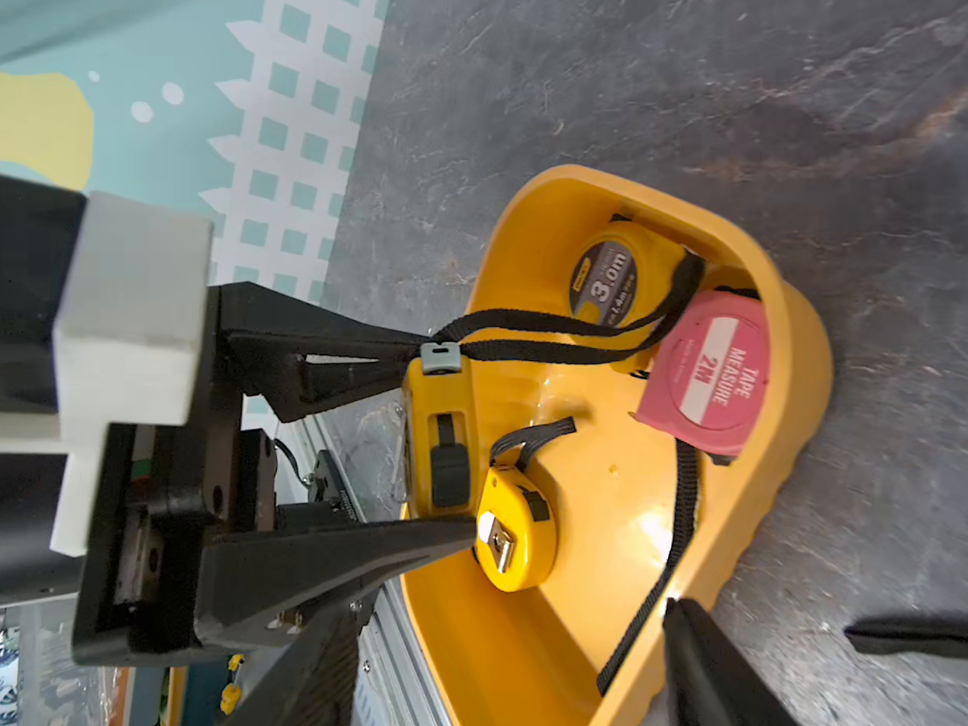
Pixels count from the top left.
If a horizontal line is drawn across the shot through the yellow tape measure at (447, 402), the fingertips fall below it.
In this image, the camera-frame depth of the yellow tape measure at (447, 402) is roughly 17 centimeters.
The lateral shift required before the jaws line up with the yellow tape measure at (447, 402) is 2 centimeters to the left.
